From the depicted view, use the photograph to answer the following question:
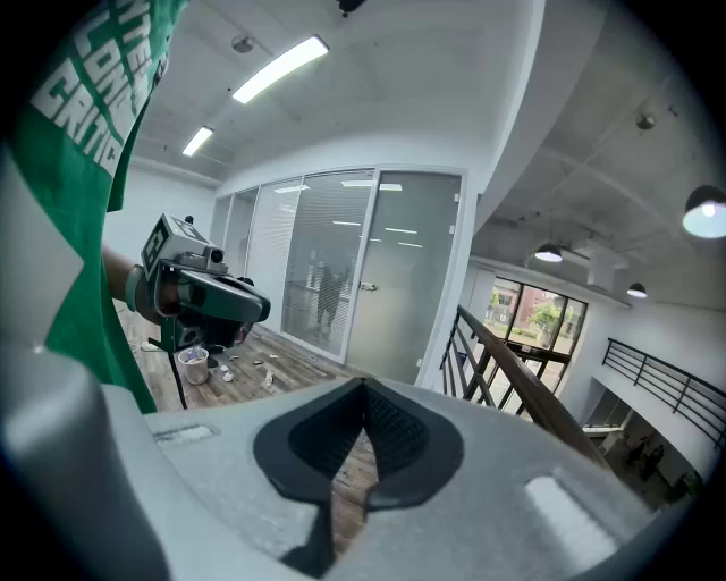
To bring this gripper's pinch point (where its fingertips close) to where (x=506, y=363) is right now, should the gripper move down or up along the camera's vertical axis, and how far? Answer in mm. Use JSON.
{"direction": "down", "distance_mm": 222}

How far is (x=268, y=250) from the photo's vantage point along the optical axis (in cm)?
245.6

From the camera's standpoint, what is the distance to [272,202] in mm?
2382

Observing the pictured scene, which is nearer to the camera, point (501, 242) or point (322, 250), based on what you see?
point (322, 250)

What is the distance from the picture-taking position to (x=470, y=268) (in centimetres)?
381.5

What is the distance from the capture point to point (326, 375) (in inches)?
68.68

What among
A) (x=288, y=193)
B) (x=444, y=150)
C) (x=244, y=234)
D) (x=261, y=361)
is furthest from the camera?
(x=244, y=234)

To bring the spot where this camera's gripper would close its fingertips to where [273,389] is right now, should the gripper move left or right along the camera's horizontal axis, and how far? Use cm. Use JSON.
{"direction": "left", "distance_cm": 81.6}

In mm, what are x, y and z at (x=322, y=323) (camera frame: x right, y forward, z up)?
(-535, 2146, -422)

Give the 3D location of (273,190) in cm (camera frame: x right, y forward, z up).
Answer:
(-147.1, 236.7, 164.7)

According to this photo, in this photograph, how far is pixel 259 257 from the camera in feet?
8.405

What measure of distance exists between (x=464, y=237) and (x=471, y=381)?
1205 mm

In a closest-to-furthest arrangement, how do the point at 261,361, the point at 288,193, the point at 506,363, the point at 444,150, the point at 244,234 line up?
1. the point at 506,363
2. the point at 444,150
3. the point at 261,361
4. the point at 288,193
5. the point at 244,234

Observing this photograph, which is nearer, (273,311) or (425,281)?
(425,281)

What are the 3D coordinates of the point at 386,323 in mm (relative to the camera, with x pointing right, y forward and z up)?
(238, 1838, -358)

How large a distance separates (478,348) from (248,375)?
5.126 meters

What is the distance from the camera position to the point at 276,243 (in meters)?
2.373

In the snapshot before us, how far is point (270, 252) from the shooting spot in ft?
7.992

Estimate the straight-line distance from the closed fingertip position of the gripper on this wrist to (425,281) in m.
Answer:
1.661

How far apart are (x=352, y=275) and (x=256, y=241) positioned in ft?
6.299

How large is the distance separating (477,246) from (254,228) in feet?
15.868

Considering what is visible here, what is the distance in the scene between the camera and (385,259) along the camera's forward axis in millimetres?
1793

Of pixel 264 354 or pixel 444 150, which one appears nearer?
pixel 444 150

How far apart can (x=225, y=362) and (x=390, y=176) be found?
273.1 cm

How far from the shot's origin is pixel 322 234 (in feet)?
6.725

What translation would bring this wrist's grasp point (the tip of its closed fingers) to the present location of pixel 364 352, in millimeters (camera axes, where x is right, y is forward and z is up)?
(11, 1859, -672)

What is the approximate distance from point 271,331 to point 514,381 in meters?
2.876
